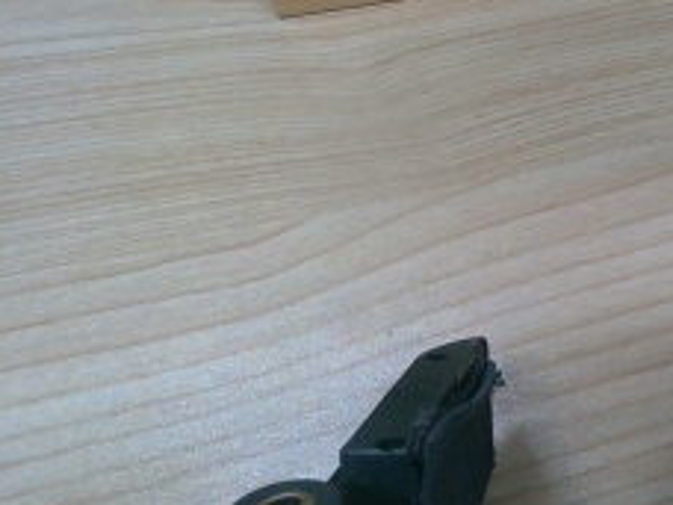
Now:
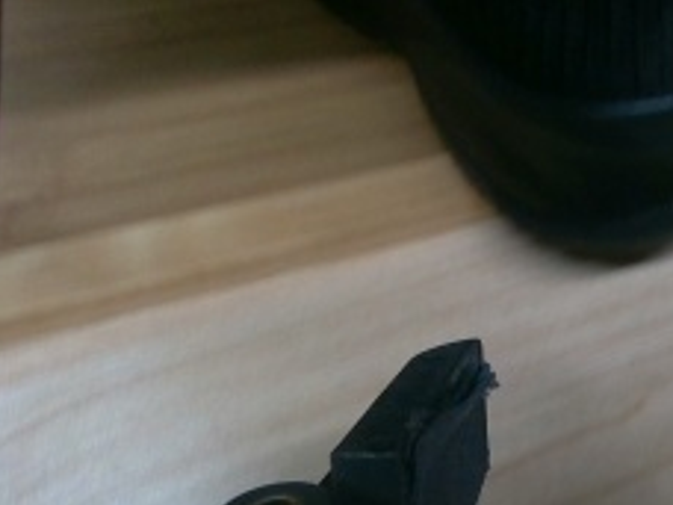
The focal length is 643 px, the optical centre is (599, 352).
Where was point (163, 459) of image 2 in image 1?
[496, 93]
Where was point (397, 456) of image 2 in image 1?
on the gripper
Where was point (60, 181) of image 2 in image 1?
out of view
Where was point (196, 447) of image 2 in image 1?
[523, 88]
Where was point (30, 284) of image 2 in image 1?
out of view
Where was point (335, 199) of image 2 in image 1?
out of view
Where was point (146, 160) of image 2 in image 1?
out of view
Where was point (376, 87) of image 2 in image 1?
out of view
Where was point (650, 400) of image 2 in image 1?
out of view
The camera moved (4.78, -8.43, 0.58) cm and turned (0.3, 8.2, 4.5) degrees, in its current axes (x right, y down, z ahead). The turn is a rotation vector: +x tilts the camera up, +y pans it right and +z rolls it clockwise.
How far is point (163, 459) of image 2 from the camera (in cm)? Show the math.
In image 1: (496, 93)
Lens distortion: small
With the camera's turn undone = (496, 93) rotated by (-0.3, -8.2, -4.5) degrees = (378, 100)
Disparity in y = 100 - 459 = -359 px
Pixels from centre = 100 - 352 = -252 px
Depth = (focal length × move down - pixels from centre × move ahead) / disparity = (643 × (-8.43) - (-252) × 0.58) / (-359) = (-5420.49 - (-146.16)) / (-359) = -5274.33 / (-359) = 14.7 cm
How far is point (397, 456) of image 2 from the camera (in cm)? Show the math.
In image 1: it moves with the camera, so can't triangulate
Depth by eye ≈ 6.9 cm
